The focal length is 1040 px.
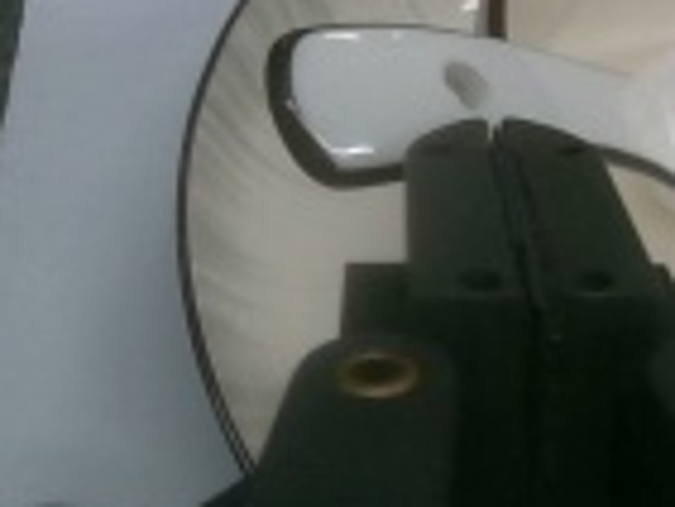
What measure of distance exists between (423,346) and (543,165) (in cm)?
3.8

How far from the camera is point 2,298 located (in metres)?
0.194

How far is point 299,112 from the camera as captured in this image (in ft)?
0.385

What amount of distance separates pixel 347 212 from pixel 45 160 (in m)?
0.062

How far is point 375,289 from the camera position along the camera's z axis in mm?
89

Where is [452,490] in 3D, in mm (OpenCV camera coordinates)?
(7, 14, 63)

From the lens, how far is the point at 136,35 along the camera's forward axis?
22.1cm

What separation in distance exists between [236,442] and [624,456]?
68 mm

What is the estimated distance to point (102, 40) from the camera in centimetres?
22.0

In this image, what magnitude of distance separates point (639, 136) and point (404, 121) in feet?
0.177

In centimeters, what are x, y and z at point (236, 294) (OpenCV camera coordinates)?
(-1.5, 0.6, 16.5)

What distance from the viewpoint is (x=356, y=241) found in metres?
0.189

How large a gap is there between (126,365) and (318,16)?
0.240ft

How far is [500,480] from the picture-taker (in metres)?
0.081

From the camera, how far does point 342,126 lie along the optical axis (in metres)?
0.119

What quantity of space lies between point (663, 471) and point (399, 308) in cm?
2.5

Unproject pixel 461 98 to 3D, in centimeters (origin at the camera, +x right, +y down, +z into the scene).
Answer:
(1.7, -2.2, 14.2)

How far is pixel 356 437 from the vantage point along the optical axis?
0.222 feet
